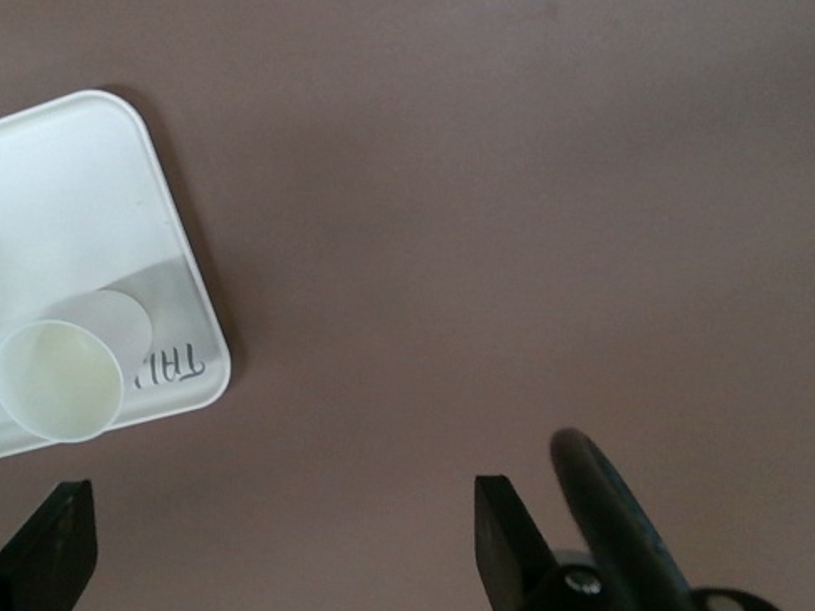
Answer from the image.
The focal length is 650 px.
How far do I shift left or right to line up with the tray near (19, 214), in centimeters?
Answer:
left 18.9 cm
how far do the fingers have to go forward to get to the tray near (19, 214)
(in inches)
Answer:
roughly 10.6 in
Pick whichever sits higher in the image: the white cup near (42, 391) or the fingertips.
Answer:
the white cup near (42, 391)
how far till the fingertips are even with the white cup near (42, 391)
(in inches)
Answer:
roughly 8.6 in
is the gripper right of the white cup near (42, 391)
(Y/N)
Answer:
Y
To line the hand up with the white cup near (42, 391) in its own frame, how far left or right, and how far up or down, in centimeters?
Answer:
left 15.6 cm, then down 4.9 cm
